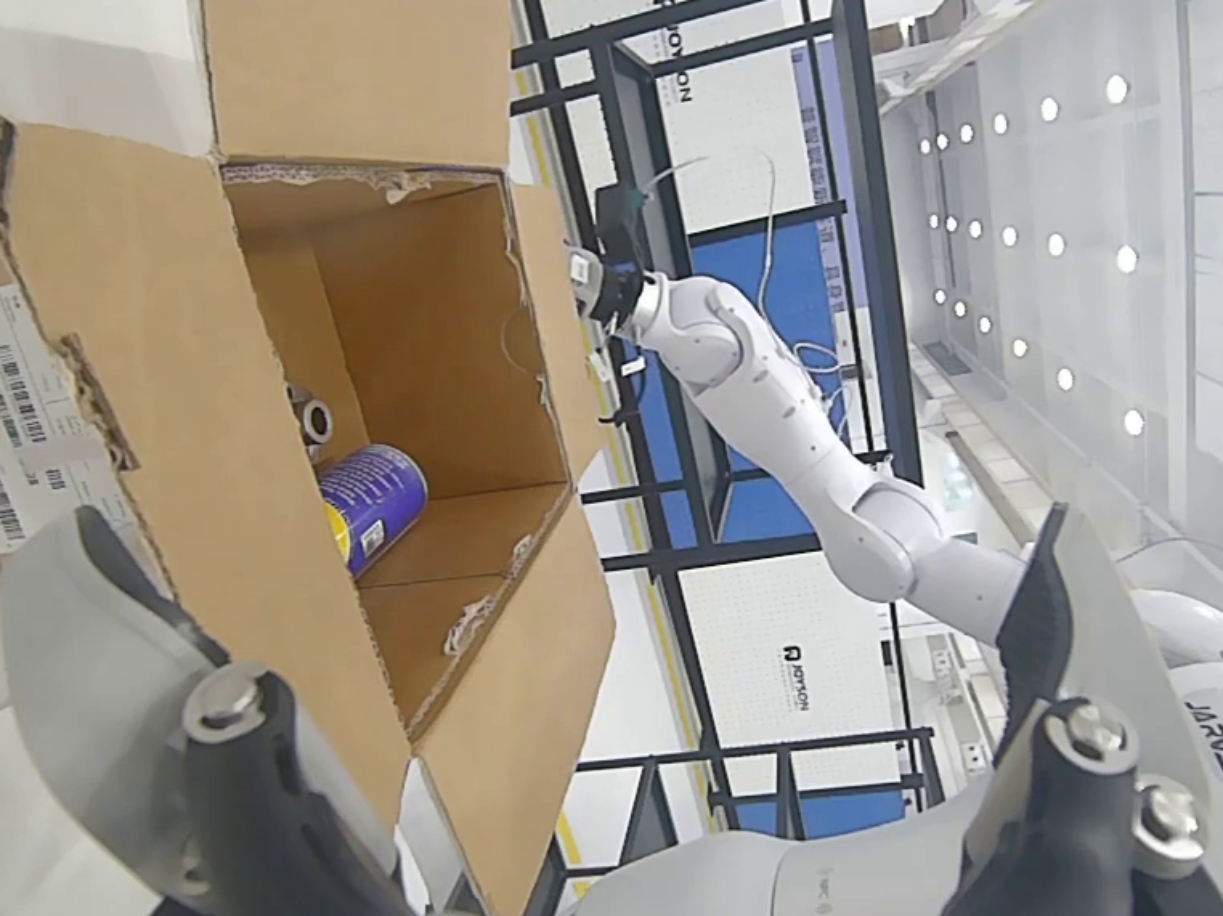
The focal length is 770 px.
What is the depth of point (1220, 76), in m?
4.295
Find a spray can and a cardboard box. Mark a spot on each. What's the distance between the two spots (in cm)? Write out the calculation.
Spray can: at (373, 494), depth: about 46.5 cm
Cardboard box: at (352, 241), depth: about 53.1 cm
Offset across the image: about 18.1 cm
Depth offset = 53.1 - 46.5 = 6.6 cm
Distance = sqrt(offset across the image^2 + depth offset^2) = sqrt(18.1^2 + 6.6^2) = 19.3 cm
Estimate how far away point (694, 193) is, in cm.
319.8
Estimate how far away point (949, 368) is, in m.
6.442
